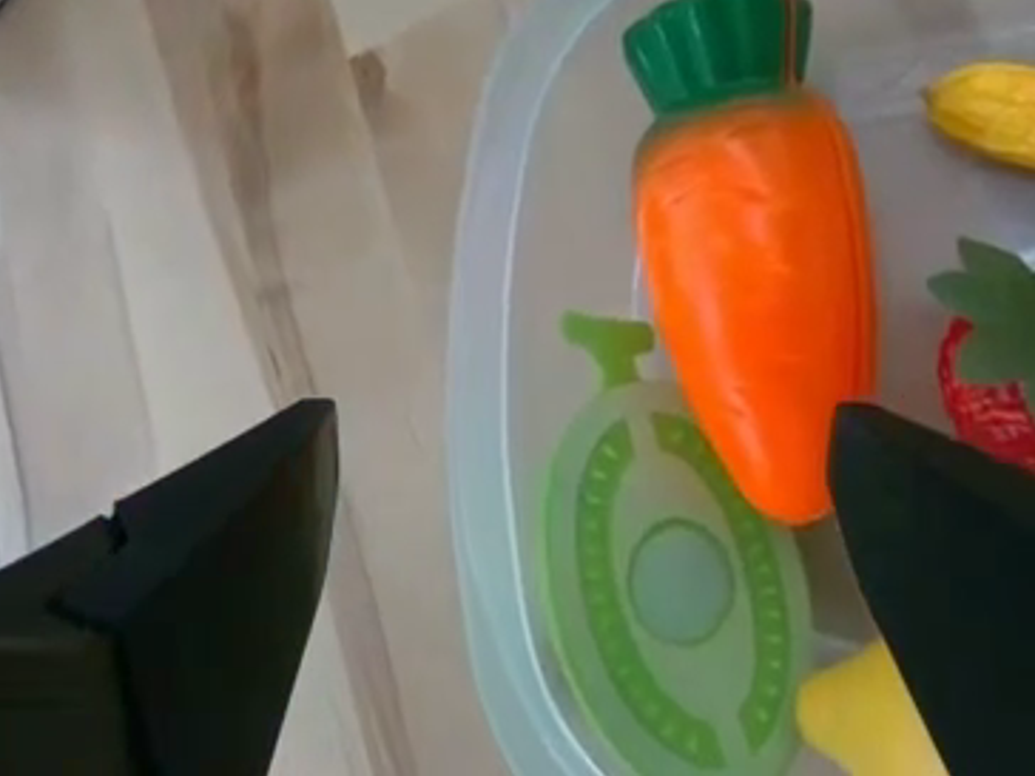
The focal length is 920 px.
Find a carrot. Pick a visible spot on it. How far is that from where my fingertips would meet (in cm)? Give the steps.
Where the fingertips would meet: at (588, 439), depth ≈ 11.0 cm
Carrot: at (752, 208), depth ≈ 15.9 cm
Forward = object depth - fingertip depth = 15.9 - 11.0 = 4.9 cm
Right of the fingertips ≈ 3.3 cm
Down from the fingertips ≈ -3.1 cm
Total distance = √(forward² + right² + down²) = √(4.9² + 3.3² + (-3.1)²) = 6.7 cm
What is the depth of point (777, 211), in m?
0.158
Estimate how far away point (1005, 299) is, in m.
0.171
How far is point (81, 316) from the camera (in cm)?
30.3
